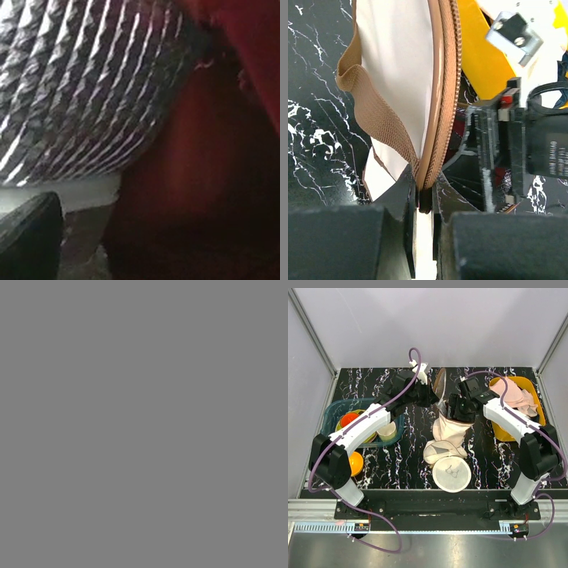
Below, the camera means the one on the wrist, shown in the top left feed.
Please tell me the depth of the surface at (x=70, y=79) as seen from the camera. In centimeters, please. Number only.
13.3

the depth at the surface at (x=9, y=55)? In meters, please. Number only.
0.124

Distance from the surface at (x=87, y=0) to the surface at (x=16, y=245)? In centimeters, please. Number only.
5.5

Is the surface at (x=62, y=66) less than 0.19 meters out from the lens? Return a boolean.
true

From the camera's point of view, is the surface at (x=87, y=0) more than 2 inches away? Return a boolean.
true

